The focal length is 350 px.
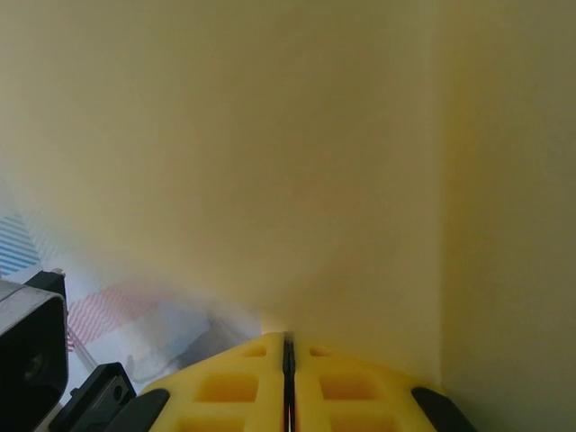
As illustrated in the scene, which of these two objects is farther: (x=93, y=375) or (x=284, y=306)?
(x=93, y=375)

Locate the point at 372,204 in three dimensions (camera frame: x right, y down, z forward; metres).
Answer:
(0.017, -0.002, 0.067)

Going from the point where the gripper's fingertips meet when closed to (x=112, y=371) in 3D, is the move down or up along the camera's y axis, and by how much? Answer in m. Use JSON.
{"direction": "down", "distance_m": 0.036}

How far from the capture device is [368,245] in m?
0.070

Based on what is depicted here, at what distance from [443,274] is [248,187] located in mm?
52

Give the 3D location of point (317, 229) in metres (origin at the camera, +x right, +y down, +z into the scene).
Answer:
(0.007, 0.003, 0.079)

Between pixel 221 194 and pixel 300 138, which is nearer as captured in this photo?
pixel 300 138

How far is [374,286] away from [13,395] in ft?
0.338

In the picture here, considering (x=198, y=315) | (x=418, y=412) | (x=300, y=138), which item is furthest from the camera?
(x=198, y=315)

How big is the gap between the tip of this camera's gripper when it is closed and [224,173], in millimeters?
51

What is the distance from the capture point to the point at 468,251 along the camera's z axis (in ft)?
0.183

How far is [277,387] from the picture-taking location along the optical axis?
2.49 inches

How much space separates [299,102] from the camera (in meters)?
0.072

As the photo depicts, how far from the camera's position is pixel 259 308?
104mm

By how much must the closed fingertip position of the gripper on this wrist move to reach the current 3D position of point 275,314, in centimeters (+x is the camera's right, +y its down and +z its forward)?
(-0.4, -0.8, 0.6)

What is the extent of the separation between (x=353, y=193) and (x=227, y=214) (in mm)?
45

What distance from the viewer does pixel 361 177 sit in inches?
2.65

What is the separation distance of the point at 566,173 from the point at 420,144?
2.0 centimetres

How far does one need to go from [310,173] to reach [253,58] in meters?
0.028

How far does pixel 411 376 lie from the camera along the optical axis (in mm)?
66

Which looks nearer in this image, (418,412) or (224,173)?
(418,412)

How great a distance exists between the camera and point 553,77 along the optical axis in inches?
1.55

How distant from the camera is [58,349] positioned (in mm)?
112

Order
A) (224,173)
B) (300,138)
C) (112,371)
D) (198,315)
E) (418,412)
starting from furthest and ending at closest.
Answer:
(112,371) → (198,315) → (224,173) → (300,138) → (418,412)

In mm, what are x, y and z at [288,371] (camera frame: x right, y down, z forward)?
(1, 33, 76)

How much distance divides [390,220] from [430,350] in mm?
26

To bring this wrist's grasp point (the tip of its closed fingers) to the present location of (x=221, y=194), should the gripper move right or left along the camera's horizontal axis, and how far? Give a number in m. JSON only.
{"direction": "left", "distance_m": 0.019}
